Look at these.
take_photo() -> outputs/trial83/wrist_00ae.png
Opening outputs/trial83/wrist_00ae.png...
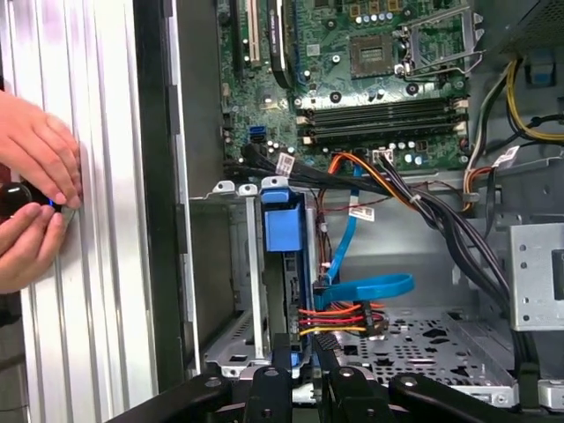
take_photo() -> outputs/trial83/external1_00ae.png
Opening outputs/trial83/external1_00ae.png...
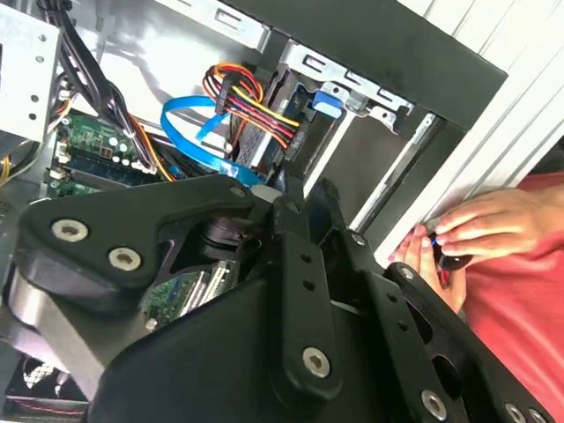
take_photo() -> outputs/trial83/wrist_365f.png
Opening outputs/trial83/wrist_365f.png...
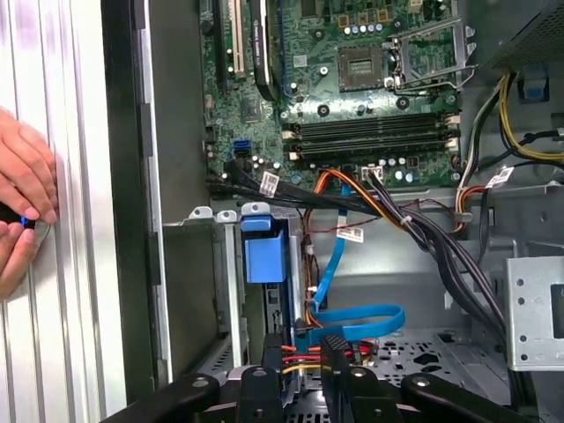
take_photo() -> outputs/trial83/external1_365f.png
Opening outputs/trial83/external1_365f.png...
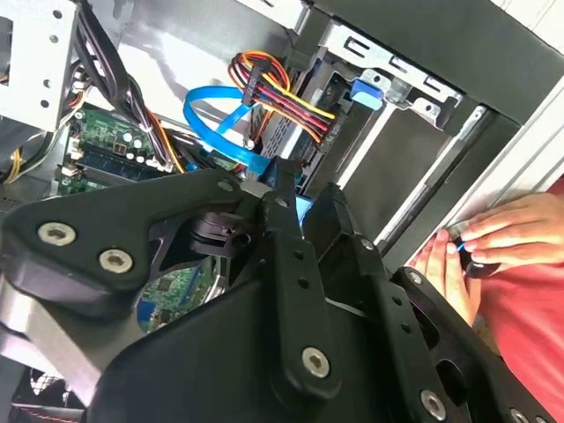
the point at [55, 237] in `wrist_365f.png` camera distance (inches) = 16.0
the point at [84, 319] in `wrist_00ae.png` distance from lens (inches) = 16.9
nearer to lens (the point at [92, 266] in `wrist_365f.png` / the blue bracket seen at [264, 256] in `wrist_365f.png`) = blue bracket seen at [264, 256] in `wrist_365f.png`
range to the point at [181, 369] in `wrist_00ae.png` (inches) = 8.7
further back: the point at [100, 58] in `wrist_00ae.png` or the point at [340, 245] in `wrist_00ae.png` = point at [100, 58] in `wrist_00ae.png`
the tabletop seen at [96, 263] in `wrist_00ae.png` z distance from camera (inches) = 16.8
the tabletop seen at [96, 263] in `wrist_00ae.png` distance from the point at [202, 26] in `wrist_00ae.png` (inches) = 11.7
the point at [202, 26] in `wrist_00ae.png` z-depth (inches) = 12.9
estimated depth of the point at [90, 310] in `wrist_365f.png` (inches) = 15.8
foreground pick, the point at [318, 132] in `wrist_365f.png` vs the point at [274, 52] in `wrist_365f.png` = point at [274, 52] in `wrist_365f.png`
